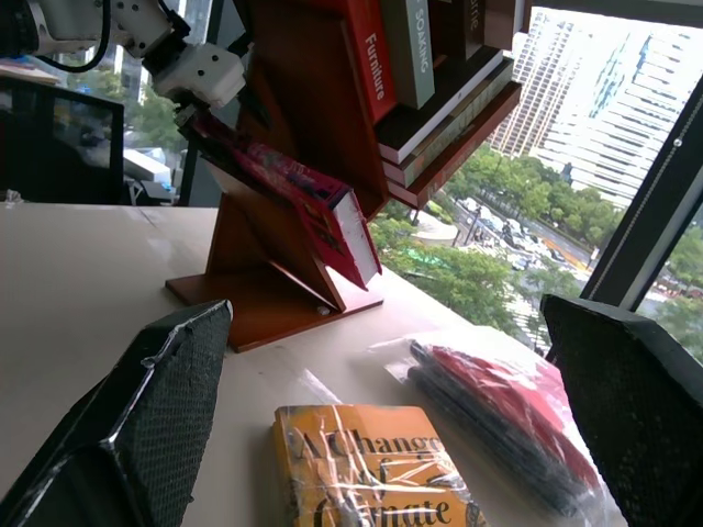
**If I'm looking through this camera, how far away is the spot at pixel (548, 397)?
(1) 68.0 cm
(2) 178.8 cm
(3) 110.2 cm
(4) 41.9 cm**
4

**depth from camera for the spot at pixel (218, 222)
(1) 96.7 cm
(2) 55.5 cm**
2

**Please determine how far apart the spot at pixel (548, 397) and the spot at pixel (218, 222) are.
(1) 72.8 cm
(2) 42.7 cm**
2

